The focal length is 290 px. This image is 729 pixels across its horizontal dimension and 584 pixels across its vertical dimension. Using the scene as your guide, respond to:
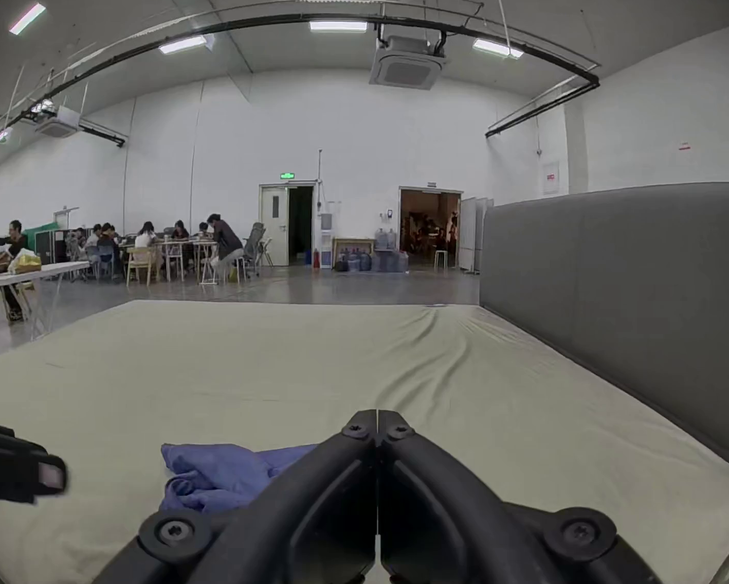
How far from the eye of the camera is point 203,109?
602.9cm

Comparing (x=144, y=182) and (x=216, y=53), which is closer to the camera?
(x=216, y=53)

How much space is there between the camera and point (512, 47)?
108.59 inches

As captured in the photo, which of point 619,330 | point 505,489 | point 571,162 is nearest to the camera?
point 505,489

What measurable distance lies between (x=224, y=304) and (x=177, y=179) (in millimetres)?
7194

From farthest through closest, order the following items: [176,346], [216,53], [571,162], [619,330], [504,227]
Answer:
[571,162] → [216,53] → [504,227] → [176,346] → [619,330]

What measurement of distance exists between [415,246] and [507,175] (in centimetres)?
326.6

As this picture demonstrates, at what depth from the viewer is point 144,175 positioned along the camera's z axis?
244.80 inches

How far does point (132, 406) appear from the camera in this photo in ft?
1.566

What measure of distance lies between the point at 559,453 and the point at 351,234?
687.4 centimetres

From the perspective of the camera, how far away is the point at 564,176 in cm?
595.5

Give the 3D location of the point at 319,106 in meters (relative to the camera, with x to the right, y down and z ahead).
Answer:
(-1.162, -4.601, 6.298)

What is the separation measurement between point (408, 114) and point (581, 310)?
24.189 feet

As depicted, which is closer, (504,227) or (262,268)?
(504,227)

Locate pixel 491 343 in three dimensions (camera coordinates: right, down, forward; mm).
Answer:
(425, 176, 910)

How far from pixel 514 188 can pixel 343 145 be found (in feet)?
15.504

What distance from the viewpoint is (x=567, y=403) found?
1.719 ft

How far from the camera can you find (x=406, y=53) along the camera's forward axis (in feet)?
9.717

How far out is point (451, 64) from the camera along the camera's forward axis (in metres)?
5.565

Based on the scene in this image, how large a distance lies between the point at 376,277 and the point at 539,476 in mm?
5535

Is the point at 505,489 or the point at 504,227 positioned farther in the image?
the point at 504,227

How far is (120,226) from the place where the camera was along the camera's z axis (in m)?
6.428

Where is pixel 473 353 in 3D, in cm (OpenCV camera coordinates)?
(33.1, 18.9, 83.6)
